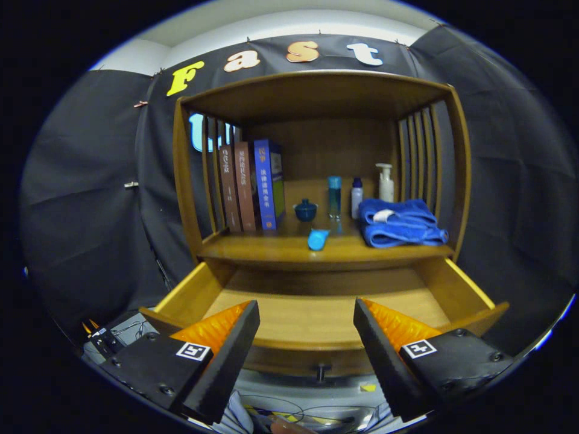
### What depth does the camera see the pulled-out drawer near (308, 317) at? Tell me briefly.
Measured from the camera, the pulled-out drawer near (308, 317) is 32.7 cm away.

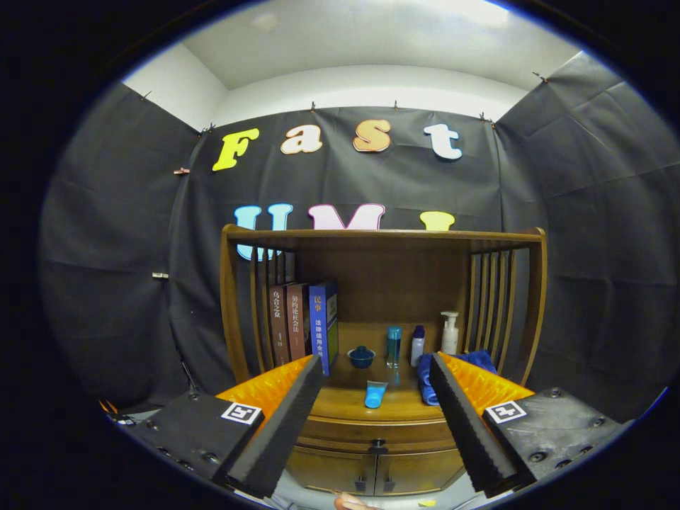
### What depth does the camera see the small white bottle near (418, 345) at? Tell me briefly.
Measured from the camera, the small white bottle near (418, 345) is 55.2 cm away.

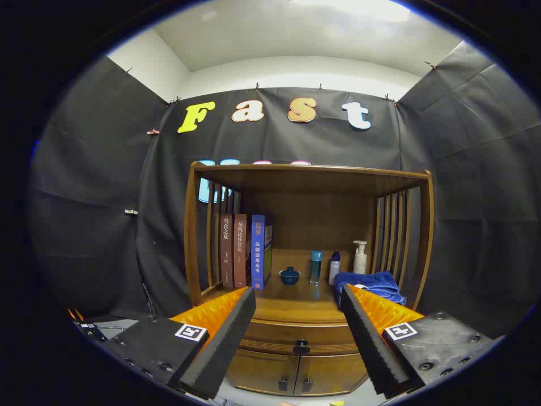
### What depth does the camera see the drawer near (299, 337) at? Tell me briefly.
Measured from the camera, the drawer near (299, 337) is 31.9 cm away.

